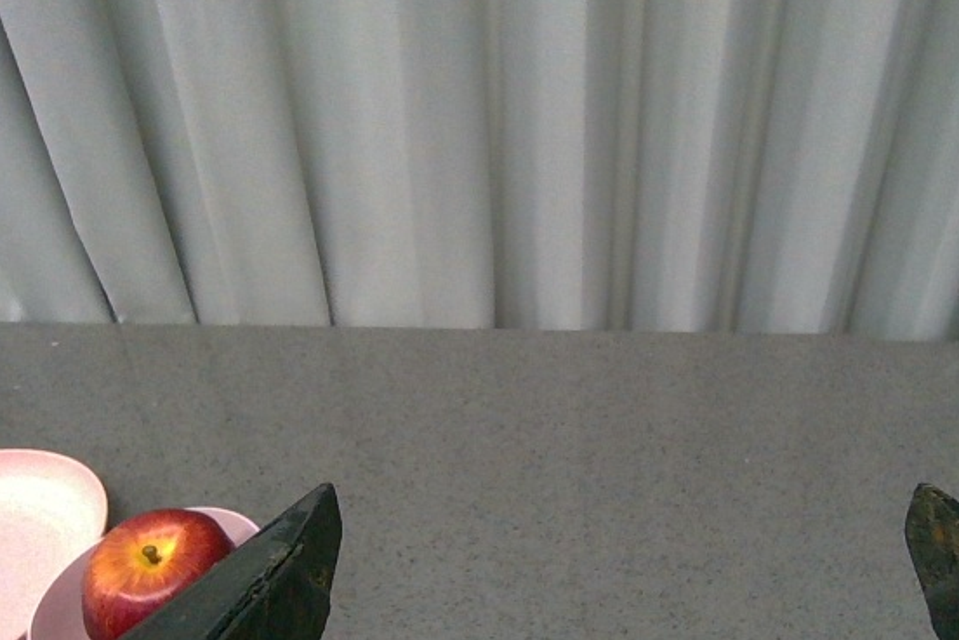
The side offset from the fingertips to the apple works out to 211 mm to the left.
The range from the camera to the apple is 354 mm.
